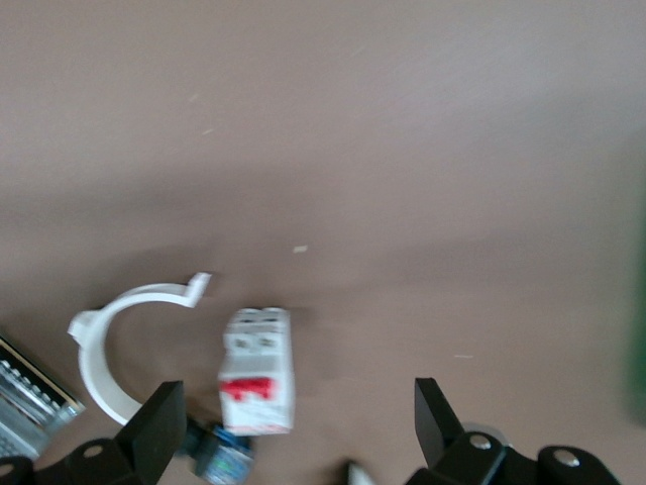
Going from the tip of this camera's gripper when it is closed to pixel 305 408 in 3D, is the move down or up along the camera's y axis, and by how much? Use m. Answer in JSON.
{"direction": "down", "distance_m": 0.076}

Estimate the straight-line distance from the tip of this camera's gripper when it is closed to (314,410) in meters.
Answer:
0.176

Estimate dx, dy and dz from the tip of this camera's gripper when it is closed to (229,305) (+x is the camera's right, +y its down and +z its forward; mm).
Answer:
(-62, -13, 133)

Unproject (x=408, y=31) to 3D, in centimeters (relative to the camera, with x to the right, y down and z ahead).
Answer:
(5.4, -13.8, 25.3)

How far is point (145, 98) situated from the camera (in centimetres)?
25.8

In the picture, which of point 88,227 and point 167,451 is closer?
point 167,451

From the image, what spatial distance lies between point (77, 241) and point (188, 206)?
86 mm

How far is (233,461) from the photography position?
0.300 meters

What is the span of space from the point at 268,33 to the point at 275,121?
2.15 inches

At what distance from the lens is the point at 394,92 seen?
26.2 centimetres

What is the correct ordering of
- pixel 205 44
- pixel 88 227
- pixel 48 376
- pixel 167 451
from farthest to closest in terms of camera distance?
1. pixel 48 376
2. pixel 88 227
3. pixel 205 44
4. pixel 167 451

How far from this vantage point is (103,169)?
269mm

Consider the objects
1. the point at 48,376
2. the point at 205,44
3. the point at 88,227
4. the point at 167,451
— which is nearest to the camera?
the point at 167,451

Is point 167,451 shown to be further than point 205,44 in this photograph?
No

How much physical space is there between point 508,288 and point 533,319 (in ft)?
0.117

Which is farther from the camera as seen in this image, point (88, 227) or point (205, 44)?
point (88, 227)

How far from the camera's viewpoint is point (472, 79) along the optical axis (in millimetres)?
261

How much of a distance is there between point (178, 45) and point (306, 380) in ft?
0.851

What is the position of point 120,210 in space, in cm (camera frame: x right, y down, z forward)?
(-14.6, -2.4, 27.6)

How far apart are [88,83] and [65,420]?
256 millimetres

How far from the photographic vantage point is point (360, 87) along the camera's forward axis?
0.261m

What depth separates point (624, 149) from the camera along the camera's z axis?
27.6cm

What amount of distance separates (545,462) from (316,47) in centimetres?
24.9

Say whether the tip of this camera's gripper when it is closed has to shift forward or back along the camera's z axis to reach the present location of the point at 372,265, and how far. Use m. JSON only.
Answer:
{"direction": "forward", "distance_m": 0.128}

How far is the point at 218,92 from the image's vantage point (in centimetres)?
25.9

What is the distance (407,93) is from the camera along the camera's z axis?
0.262 m

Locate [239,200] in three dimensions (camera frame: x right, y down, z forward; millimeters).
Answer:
(-61, -31, 277)
